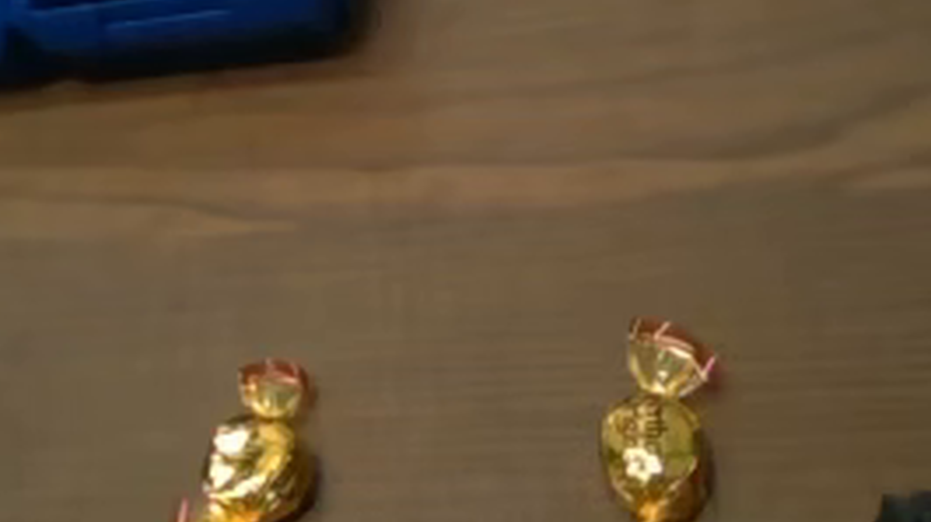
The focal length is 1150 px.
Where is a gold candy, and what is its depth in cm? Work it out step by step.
Location: (260, 471)
Endpoints: (207, 462), (303, 506)
Size in pixels = sqrt((303 - 207)^2 + (506 - 462)^2) = 106 px
Physical size ≈ 2.2 cm
Distance = focal length * physical size / size in pixels = 1150 * 2.2 / 106 = 23.9 cm
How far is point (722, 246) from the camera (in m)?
0.276
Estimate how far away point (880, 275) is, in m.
0.260
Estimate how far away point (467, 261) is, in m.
0.291
